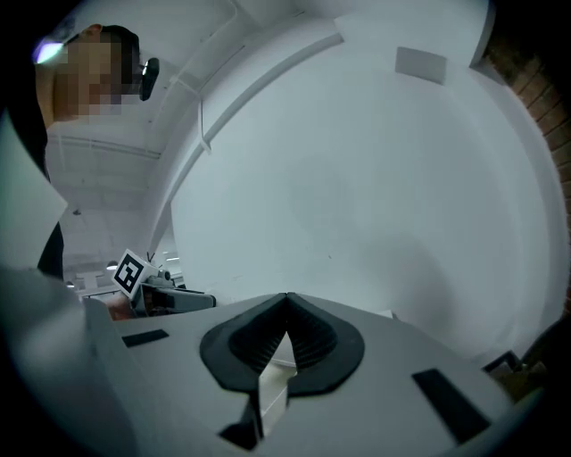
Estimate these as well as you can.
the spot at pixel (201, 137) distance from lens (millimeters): 877
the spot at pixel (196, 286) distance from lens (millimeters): 1075
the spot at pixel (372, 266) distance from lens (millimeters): 416
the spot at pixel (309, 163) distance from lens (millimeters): 529
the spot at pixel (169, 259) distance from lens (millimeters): 4157
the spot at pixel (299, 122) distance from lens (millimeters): 542
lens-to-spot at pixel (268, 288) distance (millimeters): 643
